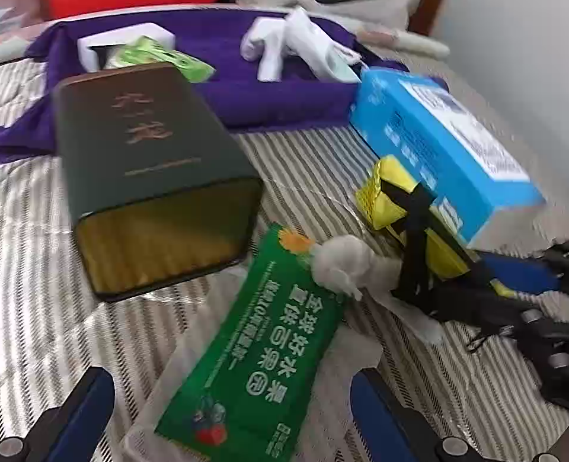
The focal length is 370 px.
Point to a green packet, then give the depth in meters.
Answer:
[257, 368], 0.150 meters

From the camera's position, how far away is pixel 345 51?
395 mm

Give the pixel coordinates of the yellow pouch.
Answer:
(392, 190)

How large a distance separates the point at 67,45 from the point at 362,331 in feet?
1.157

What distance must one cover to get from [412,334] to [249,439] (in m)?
0.108

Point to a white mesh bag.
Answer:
(349, 363)

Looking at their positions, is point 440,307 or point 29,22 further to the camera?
point 29,22

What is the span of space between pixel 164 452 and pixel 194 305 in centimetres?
7.1

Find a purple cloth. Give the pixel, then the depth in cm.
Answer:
(268,102), 25.7 cm

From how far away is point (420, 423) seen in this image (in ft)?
0.259

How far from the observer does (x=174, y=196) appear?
0.131 m

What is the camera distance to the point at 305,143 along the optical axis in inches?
11.06

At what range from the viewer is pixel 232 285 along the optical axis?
18.0 centimetres

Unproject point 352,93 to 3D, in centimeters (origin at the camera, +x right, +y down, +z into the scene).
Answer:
(6.0, -11.6, 28.8)

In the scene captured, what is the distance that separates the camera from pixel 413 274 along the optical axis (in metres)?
0.177

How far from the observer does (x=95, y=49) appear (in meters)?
0.256

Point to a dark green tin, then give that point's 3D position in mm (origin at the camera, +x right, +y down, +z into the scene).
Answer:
(150, 173), at (-51, -23, 132)

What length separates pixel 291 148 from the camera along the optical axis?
272mm

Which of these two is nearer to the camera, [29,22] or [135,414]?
[135,414]

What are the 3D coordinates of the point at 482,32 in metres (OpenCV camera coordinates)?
(0.425, -0.424, 0.598)

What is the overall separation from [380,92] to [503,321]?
0.644 ft
